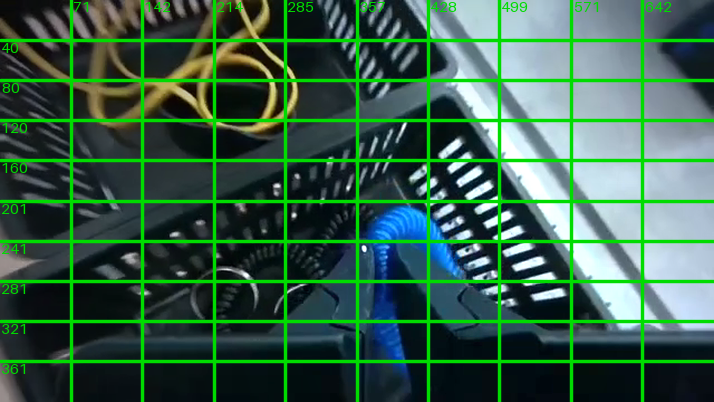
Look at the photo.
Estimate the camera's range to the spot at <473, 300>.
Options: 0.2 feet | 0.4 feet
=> 0.2 feet
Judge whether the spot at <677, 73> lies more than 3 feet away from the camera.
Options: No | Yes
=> Yes
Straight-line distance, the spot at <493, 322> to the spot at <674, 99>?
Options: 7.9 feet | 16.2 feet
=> 7.9 feet
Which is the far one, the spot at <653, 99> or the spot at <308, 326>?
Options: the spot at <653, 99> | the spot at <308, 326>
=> the spot at <653, 99>
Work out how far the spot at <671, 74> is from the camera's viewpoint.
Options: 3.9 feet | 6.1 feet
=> 6.1 feet
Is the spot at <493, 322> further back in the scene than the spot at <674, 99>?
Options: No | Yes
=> No
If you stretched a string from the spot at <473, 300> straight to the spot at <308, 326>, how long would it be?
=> 0.1 feet
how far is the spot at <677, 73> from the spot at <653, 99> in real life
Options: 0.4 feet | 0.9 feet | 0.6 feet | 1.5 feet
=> 0.9 feet
